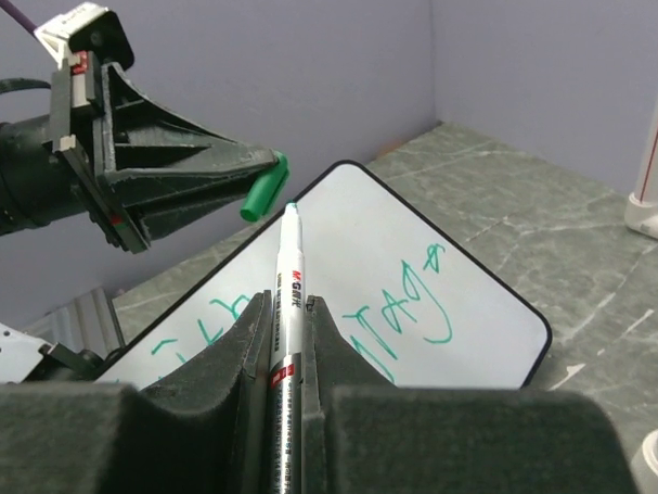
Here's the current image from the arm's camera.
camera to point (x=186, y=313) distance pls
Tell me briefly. 417 millimeters.
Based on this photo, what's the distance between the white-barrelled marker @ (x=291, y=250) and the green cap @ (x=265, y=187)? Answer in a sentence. The distance is about 88 millimeters.
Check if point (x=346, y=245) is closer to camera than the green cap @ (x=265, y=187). No.
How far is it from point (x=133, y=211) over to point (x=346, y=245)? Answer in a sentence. The distance is about 273 millimeters.
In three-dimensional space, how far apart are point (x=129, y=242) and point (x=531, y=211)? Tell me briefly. Somewhere around 600 millimeters.
